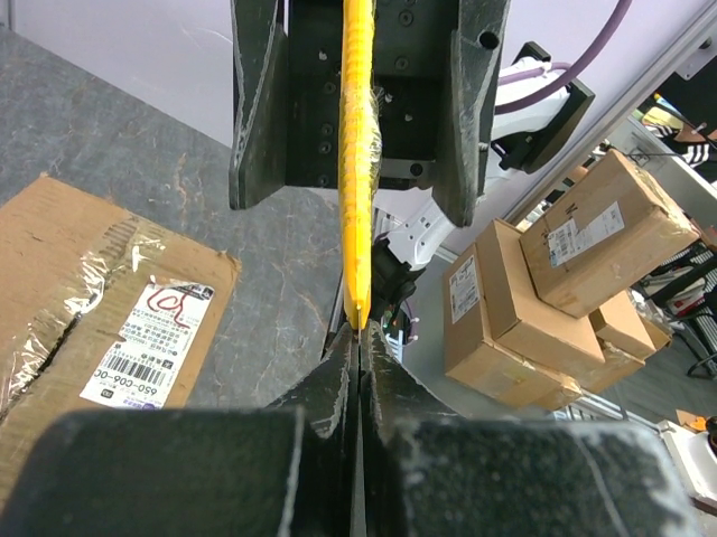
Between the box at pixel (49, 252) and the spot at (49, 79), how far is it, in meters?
0.574 m
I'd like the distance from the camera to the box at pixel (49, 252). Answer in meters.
0.333 m
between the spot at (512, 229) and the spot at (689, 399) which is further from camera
the spot at (689, 399)
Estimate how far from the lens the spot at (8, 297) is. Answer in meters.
0.298 m
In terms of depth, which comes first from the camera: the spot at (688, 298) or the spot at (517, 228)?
the spot at (517, 228)
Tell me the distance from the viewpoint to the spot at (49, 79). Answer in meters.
0.726 m
